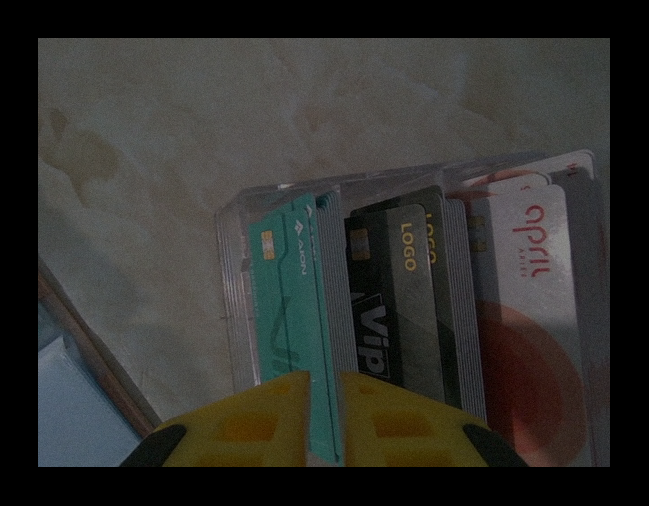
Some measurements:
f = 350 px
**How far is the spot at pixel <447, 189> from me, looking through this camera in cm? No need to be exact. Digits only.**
11

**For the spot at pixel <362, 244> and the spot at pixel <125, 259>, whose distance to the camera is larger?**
spot at pixel <125, 259>

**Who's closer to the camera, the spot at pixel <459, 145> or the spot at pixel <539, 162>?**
spot at pixel <539, 162>

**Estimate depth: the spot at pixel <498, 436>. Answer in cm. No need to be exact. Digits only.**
6

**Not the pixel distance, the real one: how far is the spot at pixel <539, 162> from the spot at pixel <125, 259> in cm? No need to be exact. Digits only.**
17

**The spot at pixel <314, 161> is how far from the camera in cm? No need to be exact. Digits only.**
17

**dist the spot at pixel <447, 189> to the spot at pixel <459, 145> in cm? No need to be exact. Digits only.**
7

